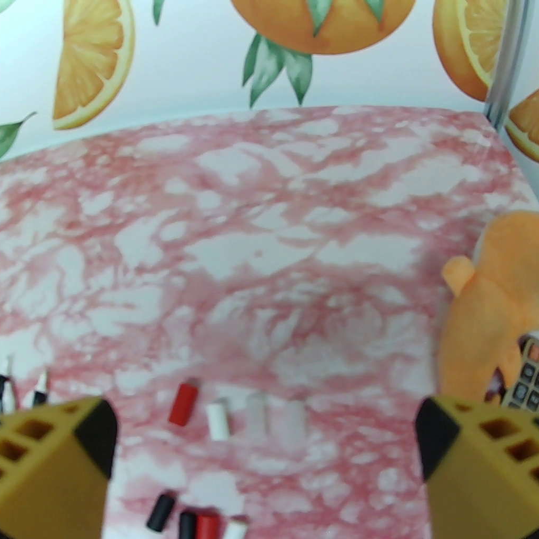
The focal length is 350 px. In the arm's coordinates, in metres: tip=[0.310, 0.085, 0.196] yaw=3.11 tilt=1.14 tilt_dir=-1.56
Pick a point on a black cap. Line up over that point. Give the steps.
Black cap: pixel (164, 504)
Spot straight below the gripper: (293, 464)
Offset right in the image ≈ -0.104 m
Offset up in the image ≈ -0.042 m
Image right, in the arm's axes = (cos(yaw), sin(yaw)) = (cos(3.11), sin(3.11)) = (-1.000, 0.032)
Image up, in the arm's axes = (-sin(yaw), cos(yaw)) = (-0.032, -1.000)
Move = offset right × image right + offset up × image up = -0.104 × (-1.000, 0.032) + (-0.042) × (-0.032, -1.000) = (0.105, 0.039) m
New position = tip + move = (0.310, 0.085) + (0.105, 0.039) = (0.415, 0.124) m
Distance to move = √(0.105² + 0.039²) = 0.112 m
Lined up to begin with (within 0.02 m)? 0.112 ≥ 0.02, so no
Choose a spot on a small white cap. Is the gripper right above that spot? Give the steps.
Small white cap: pixel (216, 410)
Spot straight below the gripper: (293, 464)
Offset right in the image ≈ -0.060 m
Offset up in the image ≈ 0.045 m
Image right, in the arm's axes = (cos(yaw), sin(yaw)) = (cos(3.11), sin(3.11)) = (-1.000, 0.032)
Image up, in the arm's axes = (-sin(yaw), cos(yaw)) = (-0.032, -1.000)
Move = offset right × image right + offset up × image up = -0.060 × (-1.000, 0.032) + 0.045 × (-0.032, -1.000) = (0.059, -0.047) m
New position = tip + move = (0.310, 0.085) + (0.059, -0.047) = (0.369, 0.038) m
Distance to move = √(0.059² + (-0.047)²) = 0.075 m
Lined up (within 0.02 m)? 0.075 ≥ 0.02, so no
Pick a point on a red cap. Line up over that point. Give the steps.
Red cap: pixel (183, 407)
Spot straight below the gripper: (293, 464)
Offset right in the image ≈ -0.089 m
Offset up in the image ≈ 0.047 m
Image right, in the arm's axes = (cos(yaw), sin(yaw)) = (cos(3.11), sin(3.11)) = (-1.000, 0.032)
Image up, in the arm's axes = (-sin(yaw), cos(yaw)) = (-0.032, -1.000)
Move = offset right × image right + offset up × image up = -0.089 × (-1.000, 0.032) + 0.047 × (-0.032, -1.000) = (0.087, -0.050) m
New position = tip + move = (0.310, 0.085) + (0.087, -0.050) = (0.397, 0.035) m
Distance to move = √(0.087² + (-0.050)²) = 0.100 m
Lined up to begin with (within 0.02 m)? 0.100 ≥ 0.02, so no
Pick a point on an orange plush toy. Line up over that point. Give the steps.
Orange plush toy: pixel (510, 292)
Spot straight below the gripper: (293, 464)
Offset right in the image ≈ 0.186 m
Offset up in the image ≈ 0.100 m
Image right, in the arm's axes = (cos(yaw), sin(yaw)) = (cos(3.11), sin(3.11)) = (-1.000, 0.032)
Image up, in the arm's axes = (-sin(yaw), cos(yaw)) = (-0.032, -1.000)
Move = offset right × image right + offset up × image up = 0.186 × (-1.000, 0.032) + 0.100 × (-0.032, -1.000) = (-0.189, -0.094) m
New position = tip + move = (0.310, 0.085) + (-0.189, -0.094) = (0.121, -0.009) m
Distance to move = √((-0.189)² + (-0.094)²) = 0.211 m
Lined up to begin with (within 0.02 m)? 0.211 ≥ 0.02, so no
